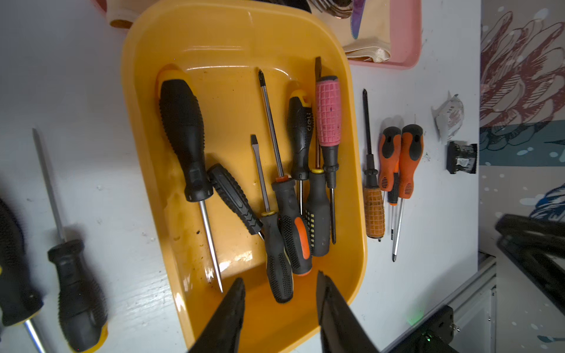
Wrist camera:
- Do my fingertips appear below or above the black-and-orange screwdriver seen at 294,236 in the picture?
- Below.
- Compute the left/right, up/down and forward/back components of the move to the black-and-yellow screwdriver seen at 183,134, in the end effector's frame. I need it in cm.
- Left 7 cm, up 4 cm, forward 8 cm.
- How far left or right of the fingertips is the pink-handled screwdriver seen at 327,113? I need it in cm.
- Right 4 cm.
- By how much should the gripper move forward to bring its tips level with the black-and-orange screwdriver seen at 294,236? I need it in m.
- Approx. 0.08 m.
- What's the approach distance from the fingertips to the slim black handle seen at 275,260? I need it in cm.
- Approx. 7 cm.
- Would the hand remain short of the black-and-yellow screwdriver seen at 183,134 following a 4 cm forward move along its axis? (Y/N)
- Y.
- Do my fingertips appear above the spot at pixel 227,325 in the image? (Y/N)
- Y.
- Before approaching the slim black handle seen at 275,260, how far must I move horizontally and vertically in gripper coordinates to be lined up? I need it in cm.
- Left 1 cm, down 7 cm.
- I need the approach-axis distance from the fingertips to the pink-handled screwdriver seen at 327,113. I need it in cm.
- Approx. 11 cm.
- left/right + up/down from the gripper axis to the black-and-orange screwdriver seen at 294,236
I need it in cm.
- Right 1 cm, down 5 cm.
